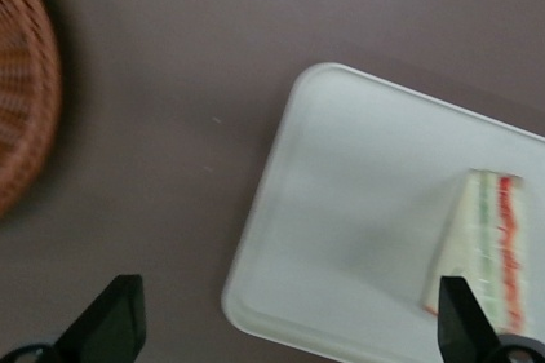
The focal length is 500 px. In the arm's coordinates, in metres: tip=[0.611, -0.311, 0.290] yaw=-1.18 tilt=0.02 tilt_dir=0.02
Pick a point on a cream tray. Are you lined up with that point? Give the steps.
Cream tray: at (344, 193)
Spot straight below the gripper: (314, 134)
Gap right in the image ≈ 0.026 m
Gap up in the image ≈ -0.054 m
Image right, in the arm's axes = (cos(yaw), sin(yaw)) = (cos(-1.18), sin(-1.18)) = (0.381, -0.925)
Image up, in the arm's axes = (-sin(yaw), cos(yaw)) = (0.925, 0.381)
Move = gap right × image right + gap up × image up = 0.026 × (0.381, -0.925) + (-0.054) × (0.925, 0.381) = (-0.040, -0.045) m
Target = tip + move = (0.611, -0.311) + (-0.040, -0.045) = (0.571, -0.356) m
Length of the move = √((-0.040)² + (-0.045)²) = 0.060 m
Lined up (within 0.02 m)? 0.060 ≥ 0.02, so no
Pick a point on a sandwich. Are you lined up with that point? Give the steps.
Sandwich: at (491, 251)
Spot straight below the gripper: (314, 134)
Gap right in the image ≈ 0.145 m
Gap up in the image ≈ -0.090 m
Image right, in the arm's axes = (cos(yaw), sin(yaw)) = (cos(-1.18), sin(-1.18)) = (0.381, -0.925)
Image up, in the arm's axes = (-sin(yaw), cos(yaw)) = (0.925, 0.381)
Move = gap right × image right + gap up × image up = 0.145 × (0.381, -0.925) + (-0.090) × (0.925, 0.381) = (-0.028, -0.168) m
Target = tip + move = (0.611, -0.311) + (-0.028, -0.168) = (0.583, -0.479) m
Length of the move = √((-0.028)² + (-0.168)²) = 0.170 m
Lined up (within 0.02 m)? 0.170 ≥ 0.02, so no
